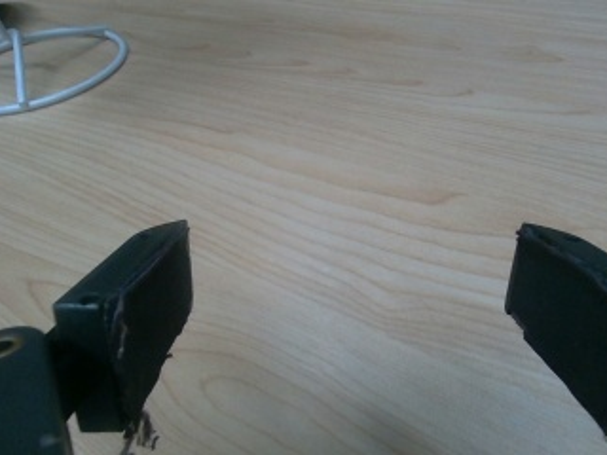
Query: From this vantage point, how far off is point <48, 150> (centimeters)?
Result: 25.0 cm
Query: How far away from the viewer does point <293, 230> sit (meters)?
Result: 0.189 m
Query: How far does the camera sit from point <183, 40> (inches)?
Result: 13.6 in
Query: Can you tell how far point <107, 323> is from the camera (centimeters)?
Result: 6.2 cm
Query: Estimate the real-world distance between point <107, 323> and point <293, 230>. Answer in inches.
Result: 5.1 in
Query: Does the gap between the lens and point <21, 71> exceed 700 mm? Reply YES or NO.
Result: NO
